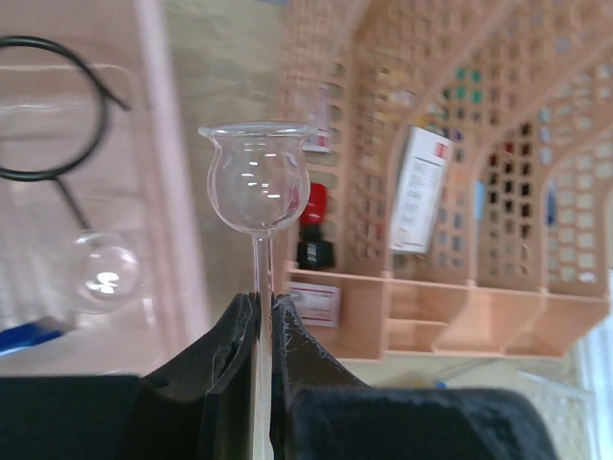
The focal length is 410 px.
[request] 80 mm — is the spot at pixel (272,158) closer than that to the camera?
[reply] no
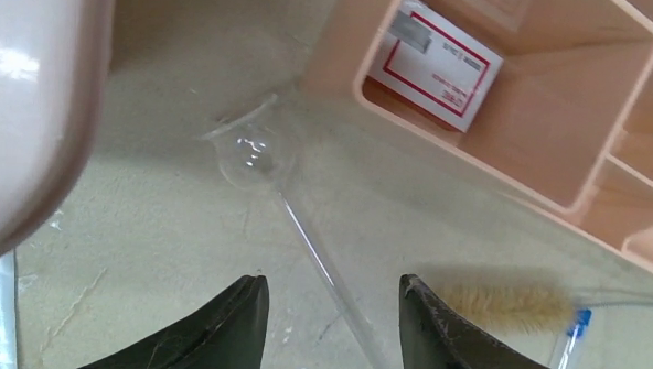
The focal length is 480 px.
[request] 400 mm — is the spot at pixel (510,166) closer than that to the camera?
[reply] yes
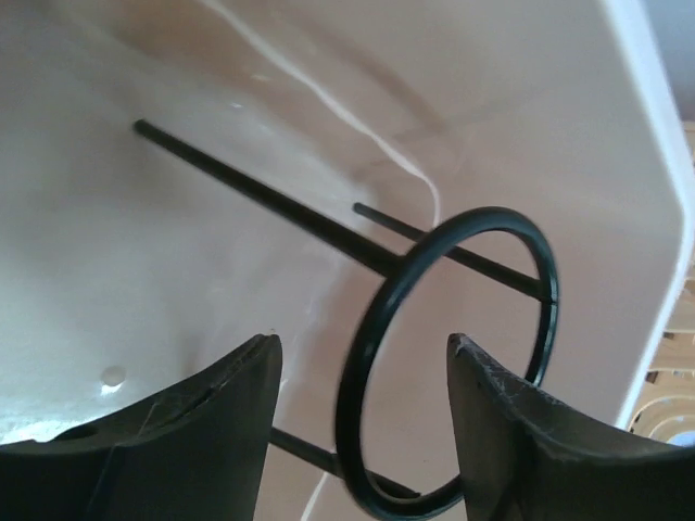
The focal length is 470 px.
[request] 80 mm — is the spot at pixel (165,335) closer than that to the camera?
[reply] no
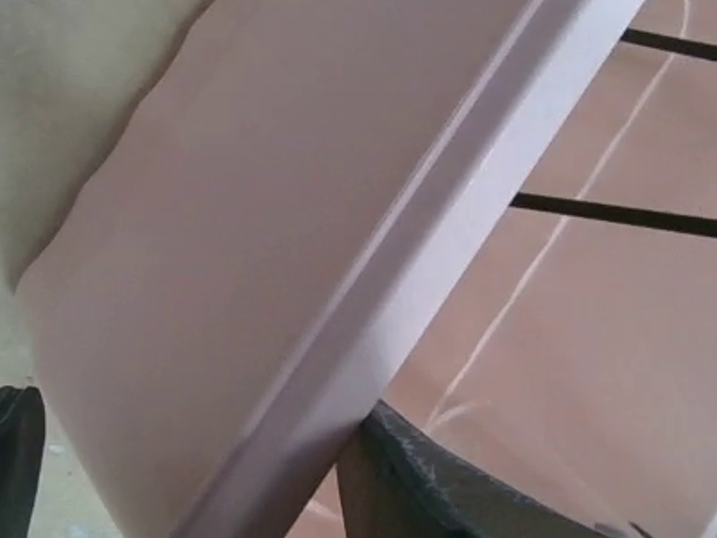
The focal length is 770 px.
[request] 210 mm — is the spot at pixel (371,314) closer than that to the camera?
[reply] yes
